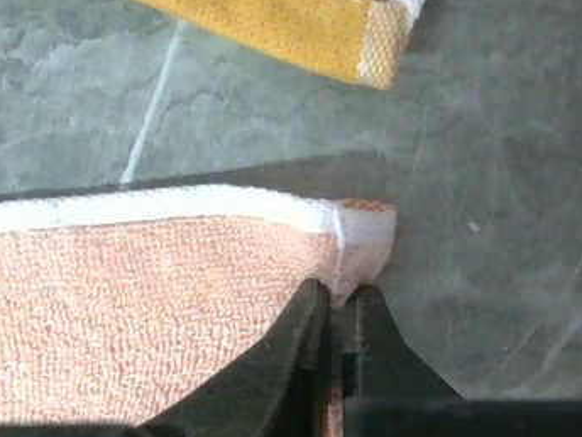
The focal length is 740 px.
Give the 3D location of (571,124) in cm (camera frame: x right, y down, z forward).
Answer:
(5.6, -1.9, 14.2)

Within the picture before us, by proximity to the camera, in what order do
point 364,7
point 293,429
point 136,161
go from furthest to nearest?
point 136,161
point 364,7
point 293,429

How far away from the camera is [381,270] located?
15.1 cm

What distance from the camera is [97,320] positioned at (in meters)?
0.16

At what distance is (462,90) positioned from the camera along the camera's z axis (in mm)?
143

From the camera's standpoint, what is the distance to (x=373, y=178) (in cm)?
14.8

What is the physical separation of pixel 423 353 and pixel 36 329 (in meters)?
0.08

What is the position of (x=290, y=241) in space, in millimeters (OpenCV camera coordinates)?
(0, 5, 150)

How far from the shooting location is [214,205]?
15.1 centimetres

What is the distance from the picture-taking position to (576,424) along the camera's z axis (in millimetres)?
33

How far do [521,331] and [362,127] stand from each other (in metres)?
0.05

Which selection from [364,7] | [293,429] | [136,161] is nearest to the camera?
[293,429]

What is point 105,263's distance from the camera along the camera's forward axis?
15.6 centimetres

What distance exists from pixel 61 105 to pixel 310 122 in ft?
0.16

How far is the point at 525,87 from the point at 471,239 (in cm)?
3.3

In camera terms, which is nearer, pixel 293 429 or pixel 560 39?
pixel 293 429

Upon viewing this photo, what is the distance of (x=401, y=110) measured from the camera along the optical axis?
0.476 ft

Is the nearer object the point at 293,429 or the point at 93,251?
the point at 293,429

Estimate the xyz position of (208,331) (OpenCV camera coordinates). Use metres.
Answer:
(-0.017, 0.023, 0.156)

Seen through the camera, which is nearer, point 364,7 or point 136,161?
point 364,7

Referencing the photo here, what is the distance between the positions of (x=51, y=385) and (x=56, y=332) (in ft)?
0.04

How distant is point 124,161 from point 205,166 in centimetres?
1.6

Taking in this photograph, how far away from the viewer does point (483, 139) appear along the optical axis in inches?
5.70
